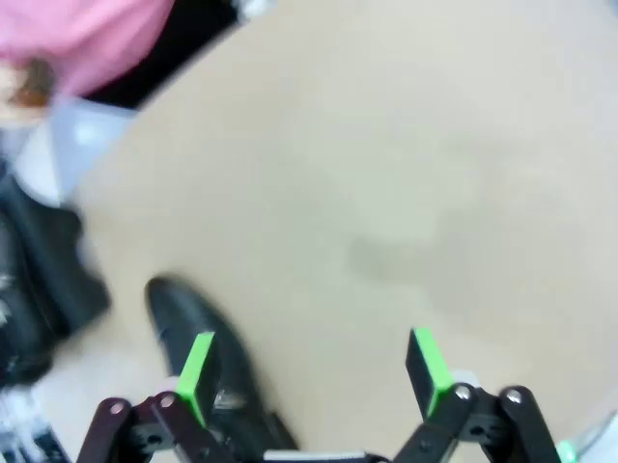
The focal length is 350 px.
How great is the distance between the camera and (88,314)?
1.300ft

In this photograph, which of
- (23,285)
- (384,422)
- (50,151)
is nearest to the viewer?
(384,422)

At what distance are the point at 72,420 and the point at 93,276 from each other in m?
0.369

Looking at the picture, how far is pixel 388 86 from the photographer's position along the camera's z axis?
12.15 inches

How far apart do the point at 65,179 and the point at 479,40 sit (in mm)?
2272

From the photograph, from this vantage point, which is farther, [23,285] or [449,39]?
[23,285]

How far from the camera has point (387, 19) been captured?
0.302 meters

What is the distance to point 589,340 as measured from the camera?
255mm

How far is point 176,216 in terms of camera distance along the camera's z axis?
39.6 cm

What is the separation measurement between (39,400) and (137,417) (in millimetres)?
829

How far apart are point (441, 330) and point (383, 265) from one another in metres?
0.084

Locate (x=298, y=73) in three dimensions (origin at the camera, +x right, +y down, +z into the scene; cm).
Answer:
(-1.0, -17.2, 33.7)

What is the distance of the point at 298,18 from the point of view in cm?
33.3

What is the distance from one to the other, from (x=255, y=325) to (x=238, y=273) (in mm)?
60

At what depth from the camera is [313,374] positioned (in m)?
0.350

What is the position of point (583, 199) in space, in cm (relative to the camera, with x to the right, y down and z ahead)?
(25.6, -3.7, 25.3)

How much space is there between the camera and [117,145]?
428 millimetres

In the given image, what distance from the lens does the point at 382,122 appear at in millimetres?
313

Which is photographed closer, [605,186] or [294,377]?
[605,186]

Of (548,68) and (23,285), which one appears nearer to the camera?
(548,68)

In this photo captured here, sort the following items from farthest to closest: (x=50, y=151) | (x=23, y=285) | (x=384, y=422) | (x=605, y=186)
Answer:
(x=50, y=151) → (x=23, y=285) → (x=384, y=422) → (x=605, y=186)

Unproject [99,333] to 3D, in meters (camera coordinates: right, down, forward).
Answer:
(-0.323, 0.146, 0.462)

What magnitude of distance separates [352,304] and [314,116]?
0.620 ft
